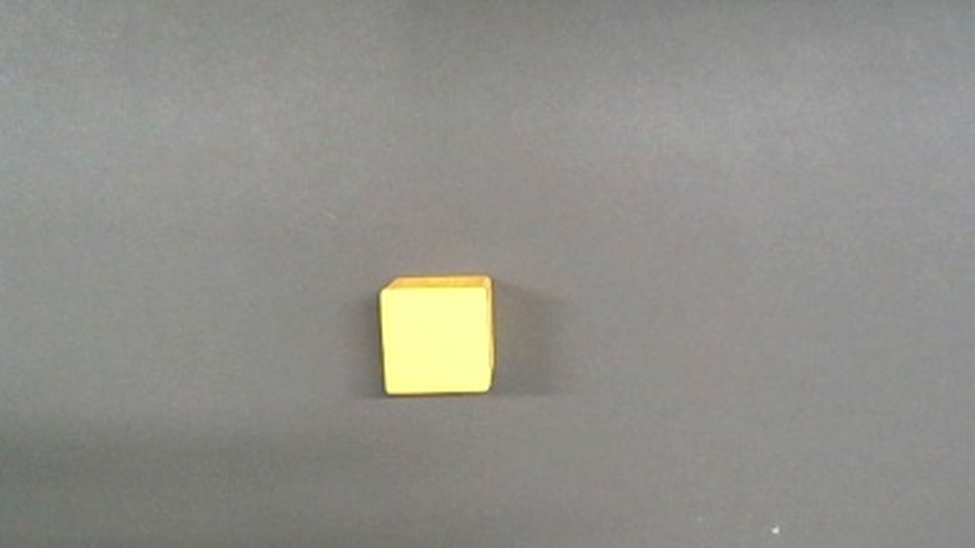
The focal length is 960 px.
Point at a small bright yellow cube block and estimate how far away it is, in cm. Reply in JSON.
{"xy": [437, 340], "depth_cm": 45.1}
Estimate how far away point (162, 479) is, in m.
0.519
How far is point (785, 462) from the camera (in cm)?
51.8
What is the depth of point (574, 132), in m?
0.486
